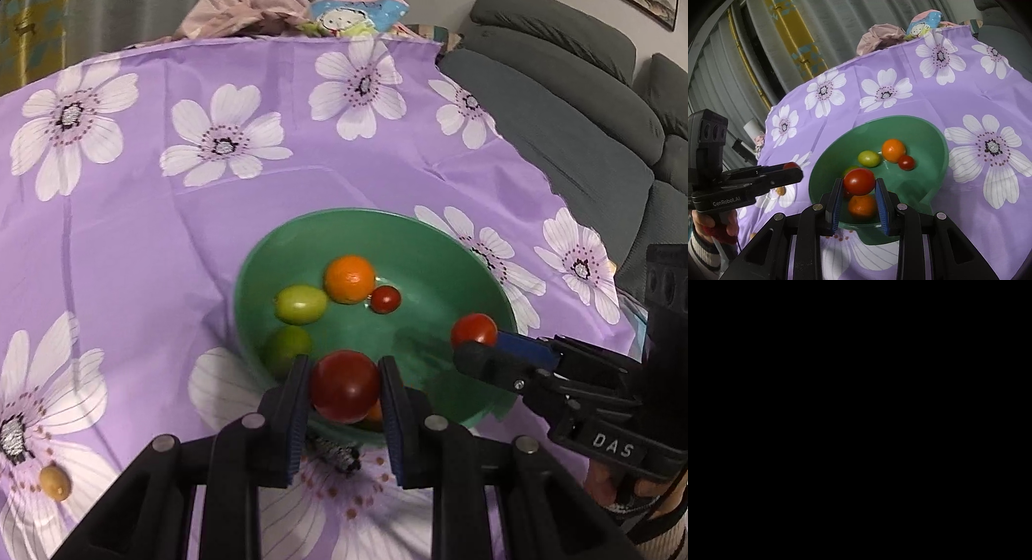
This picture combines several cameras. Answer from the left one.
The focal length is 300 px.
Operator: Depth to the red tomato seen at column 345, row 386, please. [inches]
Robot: 4.0
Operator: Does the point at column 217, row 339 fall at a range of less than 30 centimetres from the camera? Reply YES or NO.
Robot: YES
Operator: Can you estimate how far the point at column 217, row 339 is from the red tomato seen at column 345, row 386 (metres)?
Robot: 0.136
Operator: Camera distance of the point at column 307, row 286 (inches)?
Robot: 10.1
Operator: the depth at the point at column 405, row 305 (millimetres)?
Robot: 295
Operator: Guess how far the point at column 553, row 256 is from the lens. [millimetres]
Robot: 501
